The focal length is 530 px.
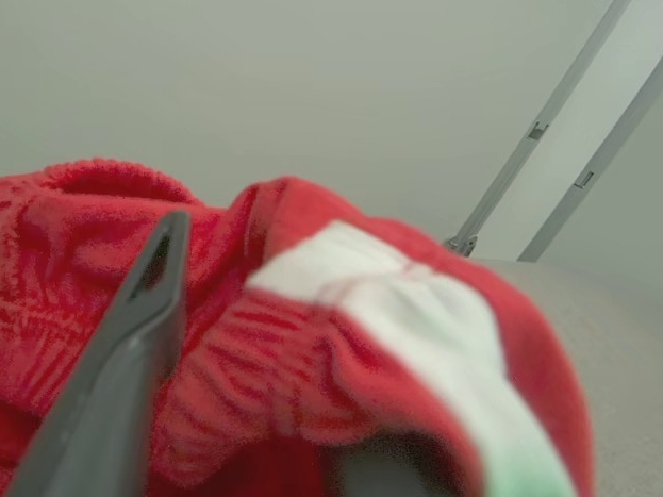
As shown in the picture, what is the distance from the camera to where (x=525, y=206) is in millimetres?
1066

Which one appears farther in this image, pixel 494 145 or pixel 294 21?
pixel 494 145

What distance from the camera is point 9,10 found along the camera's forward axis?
1.388ft

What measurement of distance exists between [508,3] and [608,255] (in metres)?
0.45

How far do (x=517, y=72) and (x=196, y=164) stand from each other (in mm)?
645

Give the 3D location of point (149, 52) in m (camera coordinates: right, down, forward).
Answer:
(-0.201, -0.217, 0.539)

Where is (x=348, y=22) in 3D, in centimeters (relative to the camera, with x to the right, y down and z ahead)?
(2.2, -30.2, 69.0)

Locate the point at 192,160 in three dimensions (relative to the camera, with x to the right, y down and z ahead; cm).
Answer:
(-18.6, -11.7, 67.1)

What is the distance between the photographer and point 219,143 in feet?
2.24

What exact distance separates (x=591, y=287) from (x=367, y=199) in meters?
0.39

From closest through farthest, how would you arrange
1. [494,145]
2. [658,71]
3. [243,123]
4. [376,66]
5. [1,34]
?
[1,34], [243,123], [376,66], [658,71], [494,145]

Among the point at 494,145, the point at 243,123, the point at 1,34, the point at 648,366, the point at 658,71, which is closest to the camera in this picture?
the point at 1,34

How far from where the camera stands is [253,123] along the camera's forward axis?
0.70m

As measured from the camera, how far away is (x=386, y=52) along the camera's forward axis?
774mm

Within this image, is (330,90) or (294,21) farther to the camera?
(330,90)

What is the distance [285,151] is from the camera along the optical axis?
772 mm

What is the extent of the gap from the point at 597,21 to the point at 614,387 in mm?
719

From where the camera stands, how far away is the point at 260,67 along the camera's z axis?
64.6 centimetres

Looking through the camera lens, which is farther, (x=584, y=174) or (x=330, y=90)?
(x=584, y=174)

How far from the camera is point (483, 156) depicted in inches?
42.71

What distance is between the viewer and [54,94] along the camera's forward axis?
0.50m

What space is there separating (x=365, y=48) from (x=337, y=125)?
0.398ft

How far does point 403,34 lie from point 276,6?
0.779 ft
